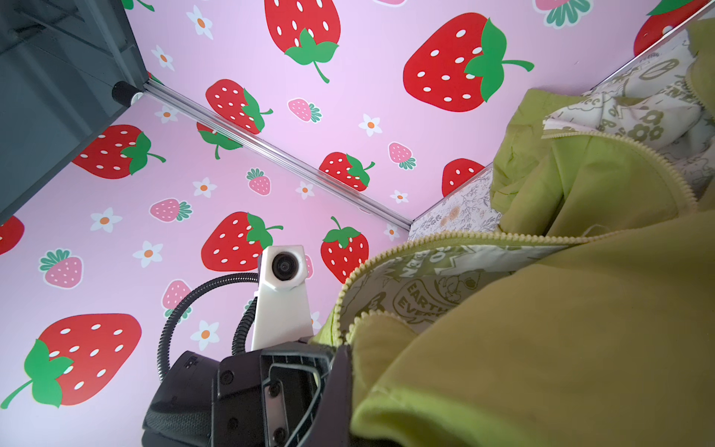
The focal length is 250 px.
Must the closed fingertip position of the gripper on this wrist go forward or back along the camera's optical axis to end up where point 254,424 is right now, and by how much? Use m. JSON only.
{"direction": "forward", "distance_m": 0.052}

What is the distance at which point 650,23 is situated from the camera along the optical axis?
1.132 feet

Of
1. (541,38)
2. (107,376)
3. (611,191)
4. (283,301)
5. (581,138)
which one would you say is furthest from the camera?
(107,376)

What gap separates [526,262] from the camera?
15.3cm

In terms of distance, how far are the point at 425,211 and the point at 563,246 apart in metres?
0.717

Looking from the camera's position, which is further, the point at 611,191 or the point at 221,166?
the point at 221,166

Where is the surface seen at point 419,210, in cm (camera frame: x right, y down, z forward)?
(22.9, -2.5, 85.7)

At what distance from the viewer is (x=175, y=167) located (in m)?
0.743

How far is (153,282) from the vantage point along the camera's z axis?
2.051ft

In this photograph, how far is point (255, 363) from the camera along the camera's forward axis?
0.155 metres

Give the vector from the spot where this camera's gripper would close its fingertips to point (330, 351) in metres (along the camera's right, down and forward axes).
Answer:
(-0.009, 0.008, 0.023)

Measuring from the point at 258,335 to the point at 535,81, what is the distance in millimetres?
567

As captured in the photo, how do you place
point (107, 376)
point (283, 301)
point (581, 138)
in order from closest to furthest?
point (283, 301)
point (581, 138)
point (107, 376)

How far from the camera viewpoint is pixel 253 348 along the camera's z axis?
0.562ft

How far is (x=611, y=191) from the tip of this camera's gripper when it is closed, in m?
0.289

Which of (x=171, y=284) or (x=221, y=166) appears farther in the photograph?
(x=221, y=166)

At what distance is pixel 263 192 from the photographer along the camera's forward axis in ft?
2.639

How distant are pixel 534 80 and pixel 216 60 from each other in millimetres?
731

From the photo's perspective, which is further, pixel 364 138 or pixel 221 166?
pixel 221 166

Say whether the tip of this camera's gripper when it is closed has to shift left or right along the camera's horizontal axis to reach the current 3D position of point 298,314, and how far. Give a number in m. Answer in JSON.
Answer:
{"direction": "left", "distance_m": 0.041}

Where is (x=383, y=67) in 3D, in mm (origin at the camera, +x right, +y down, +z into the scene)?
(64, -295, 525)

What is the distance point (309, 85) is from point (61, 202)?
26.44 inches

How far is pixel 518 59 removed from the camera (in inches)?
16.99

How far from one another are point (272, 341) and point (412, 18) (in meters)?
0.515

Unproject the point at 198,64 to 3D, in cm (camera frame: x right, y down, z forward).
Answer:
(-42.4, -39.6, 68.7)

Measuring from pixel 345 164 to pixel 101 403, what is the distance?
77.6 centimetres

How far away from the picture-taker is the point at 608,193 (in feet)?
0.770
